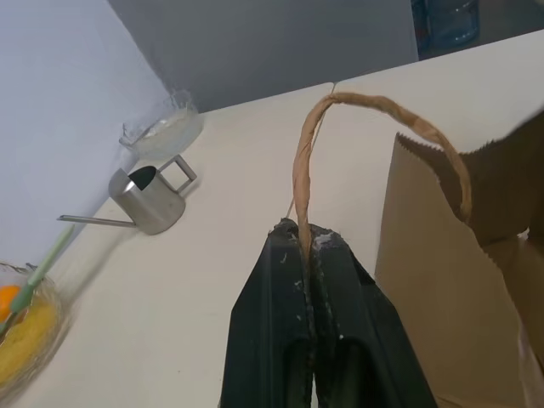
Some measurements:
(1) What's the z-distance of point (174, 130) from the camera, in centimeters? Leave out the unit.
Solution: 62.5
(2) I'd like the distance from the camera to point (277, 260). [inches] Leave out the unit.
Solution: 2.9
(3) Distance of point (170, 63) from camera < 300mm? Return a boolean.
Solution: false
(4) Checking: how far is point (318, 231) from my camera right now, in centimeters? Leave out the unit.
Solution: 8.4
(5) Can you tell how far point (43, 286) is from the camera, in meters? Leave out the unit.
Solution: 0.419
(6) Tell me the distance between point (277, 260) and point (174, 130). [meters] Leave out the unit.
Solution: 0.601
